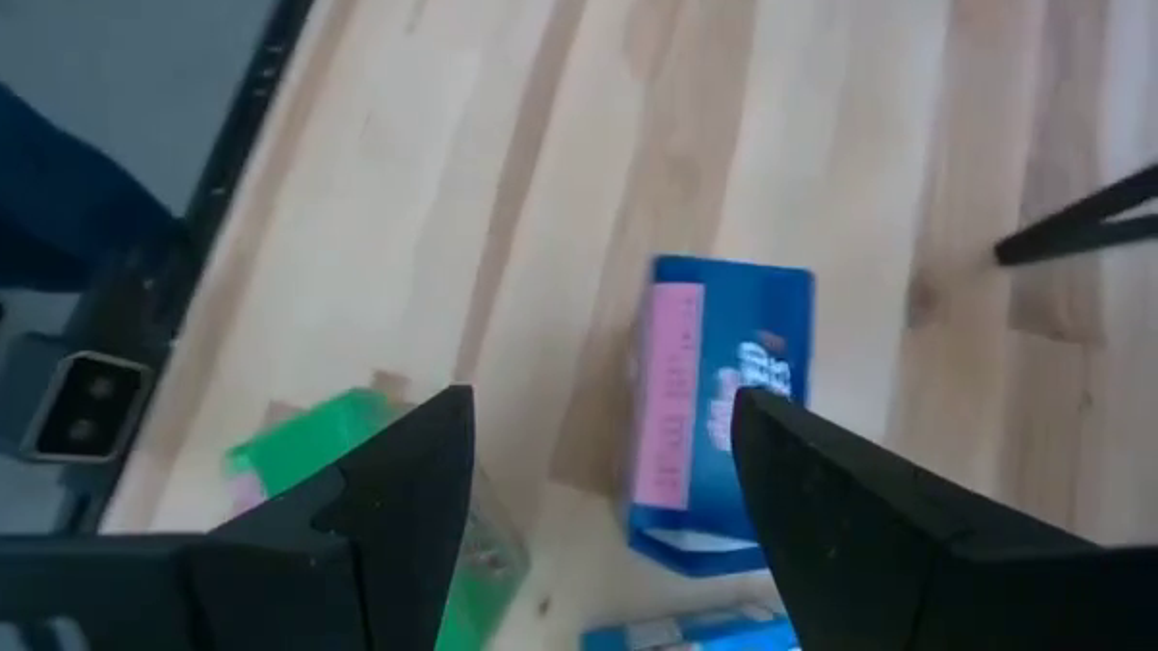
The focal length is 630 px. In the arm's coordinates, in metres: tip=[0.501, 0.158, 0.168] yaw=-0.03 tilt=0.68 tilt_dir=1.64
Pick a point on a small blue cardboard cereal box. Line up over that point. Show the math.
Small blue cardboard cereal box: at (727, 311)
Going straight down, the gripper lands at: (600, 473)
Offset right in the image ≈ 0.030 m
Offset up in the image ≈ 0.030 m
Image right, in the arm's axes = (cos(yaw), sin(yaw)) = (cos(-0.03), sin(-0.03)) = (1.000, -0.030)
Image up, in the arm's axes = (-sin(yaw), cos(yaw)) = (0.030, 1.000)
Move = offset right × image right + offset up × image up = 0.030 × (1.000, -0.030) + 0.030 × (0.030, 1.000) = (0.031, 0.029) m
New position = tip + move = (0.501, 0.158) + (0.031, 0.029) = (0.532, 0.187) m
Length of the move = √(0.031² + 0.029²) = 0.042 m
Already lined up (within 0.02 m)? 0.042 ≥ 0.02, so no
